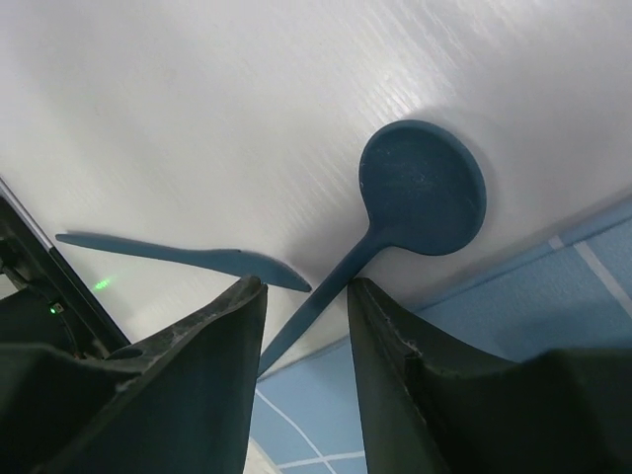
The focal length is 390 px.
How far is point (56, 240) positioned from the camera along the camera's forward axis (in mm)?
268

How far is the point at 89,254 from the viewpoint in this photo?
0.252m

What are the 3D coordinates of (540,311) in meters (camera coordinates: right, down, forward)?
(0.069, 0.023, 0.116)

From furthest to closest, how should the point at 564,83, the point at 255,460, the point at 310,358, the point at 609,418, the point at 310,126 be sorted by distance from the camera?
the point at 255,460, the point at 310,358, the point at 310,126, the point at 564,83, the point at 609,418

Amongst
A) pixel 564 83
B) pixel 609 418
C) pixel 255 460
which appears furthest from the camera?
pixel 255 460

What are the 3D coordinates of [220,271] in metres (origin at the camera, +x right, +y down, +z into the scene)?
(-0.045, 0.018, 0.188)

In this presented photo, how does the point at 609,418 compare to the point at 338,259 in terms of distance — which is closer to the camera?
the point at 609,418

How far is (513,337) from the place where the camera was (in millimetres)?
124

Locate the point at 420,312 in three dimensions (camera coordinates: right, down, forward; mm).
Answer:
(38, 28, 138)

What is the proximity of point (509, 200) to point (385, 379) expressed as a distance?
0.062 meters

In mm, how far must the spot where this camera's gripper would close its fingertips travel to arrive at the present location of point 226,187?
54

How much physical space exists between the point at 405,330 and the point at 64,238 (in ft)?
0.827

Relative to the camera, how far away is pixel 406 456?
73mm

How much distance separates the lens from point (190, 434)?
6.1 cm

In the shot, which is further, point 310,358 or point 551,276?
point 310,358

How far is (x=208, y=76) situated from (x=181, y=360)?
4.46 inches

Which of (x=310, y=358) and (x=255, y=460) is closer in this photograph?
(x=310, y=358)

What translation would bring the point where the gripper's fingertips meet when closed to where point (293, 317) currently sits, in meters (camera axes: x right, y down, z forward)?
(-0.006, 0.018, 0.024)

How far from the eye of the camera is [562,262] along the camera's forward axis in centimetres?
10.8

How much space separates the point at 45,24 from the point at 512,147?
212 millimetres

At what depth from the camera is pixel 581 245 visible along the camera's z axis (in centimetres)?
10.4

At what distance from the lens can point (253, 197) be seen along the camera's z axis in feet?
0.520

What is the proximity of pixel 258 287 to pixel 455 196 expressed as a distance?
0.230 feet

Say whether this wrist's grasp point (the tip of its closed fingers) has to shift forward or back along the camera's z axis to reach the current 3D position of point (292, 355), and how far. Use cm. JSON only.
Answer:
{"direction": "forward", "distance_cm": 3.6}

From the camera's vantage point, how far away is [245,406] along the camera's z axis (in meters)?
0.110

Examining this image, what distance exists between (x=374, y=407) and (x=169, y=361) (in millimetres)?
58

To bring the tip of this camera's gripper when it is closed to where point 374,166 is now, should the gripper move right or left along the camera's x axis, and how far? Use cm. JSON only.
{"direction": "right", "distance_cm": 2.2}
